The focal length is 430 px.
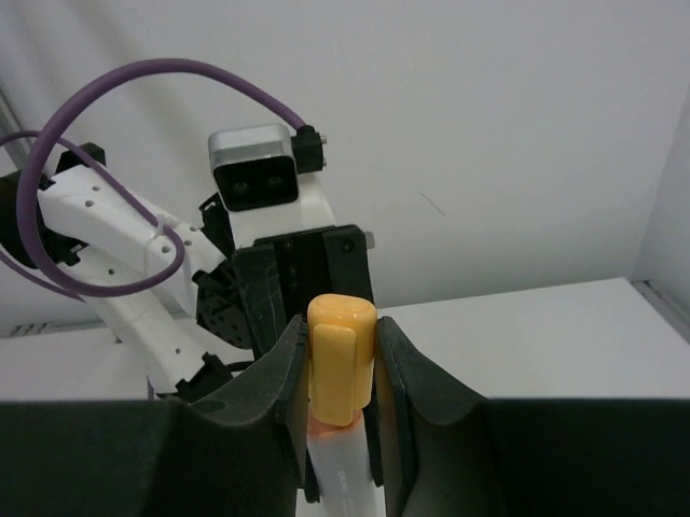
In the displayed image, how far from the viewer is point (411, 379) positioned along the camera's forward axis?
89 millimetres

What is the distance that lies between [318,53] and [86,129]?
42.3 cm

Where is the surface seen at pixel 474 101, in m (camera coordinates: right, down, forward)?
(0.211, -0.271, 0.715)

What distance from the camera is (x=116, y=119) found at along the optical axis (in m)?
0.72

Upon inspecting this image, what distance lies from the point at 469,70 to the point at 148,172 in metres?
0.59

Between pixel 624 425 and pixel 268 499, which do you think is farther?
pixel 268 499

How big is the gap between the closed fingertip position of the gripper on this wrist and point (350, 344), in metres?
0.02

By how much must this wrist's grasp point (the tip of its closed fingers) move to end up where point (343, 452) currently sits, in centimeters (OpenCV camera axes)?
(-0.1, 5.1, 1.4)

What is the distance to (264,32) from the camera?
0.66m

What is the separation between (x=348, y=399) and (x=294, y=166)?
0.13 meters

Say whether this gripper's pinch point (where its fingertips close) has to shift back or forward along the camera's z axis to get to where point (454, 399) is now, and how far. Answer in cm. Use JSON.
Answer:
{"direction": "back", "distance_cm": 7.1}

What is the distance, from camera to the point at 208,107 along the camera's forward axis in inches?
28.05

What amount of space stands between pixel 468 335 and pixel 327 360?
2.139 ft

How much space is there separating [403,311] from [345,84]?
42.1 cm

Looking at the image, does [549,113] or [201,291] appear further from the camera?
[549,113]

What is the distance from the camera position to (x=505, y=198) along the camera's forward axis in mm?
816

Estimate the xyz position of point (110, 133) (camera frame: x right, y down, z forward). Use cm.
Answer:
(-41.8, -22.4, 73.2)

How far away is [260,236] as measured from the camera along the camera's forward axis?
0.24 m

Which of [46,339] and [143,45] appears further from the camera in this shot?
[46,339]

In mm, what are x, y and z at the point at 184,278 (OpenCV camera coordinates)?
(-139, 14, 356)

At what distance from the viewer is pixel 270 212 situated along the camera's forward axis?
239 millimetres

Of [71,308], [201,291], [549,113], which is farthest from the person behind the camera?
[71,308]

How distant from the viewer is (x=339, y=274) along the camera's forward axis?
22.0 cm

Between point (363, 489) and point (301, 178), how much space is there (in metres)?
0.16

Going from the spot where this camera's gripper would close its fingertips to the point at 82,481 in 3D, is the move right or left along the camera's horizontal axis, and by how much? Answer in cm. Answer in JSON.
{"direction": "left", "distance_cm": 1.7}

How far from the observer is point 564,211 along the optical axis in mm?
834

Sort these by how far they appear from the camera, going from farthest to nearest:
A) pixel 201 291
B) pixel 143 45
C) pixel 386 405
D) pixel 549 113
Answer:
pixel 549 113 > pixel 143 45 > pixel 201 291 > pixel 386 405
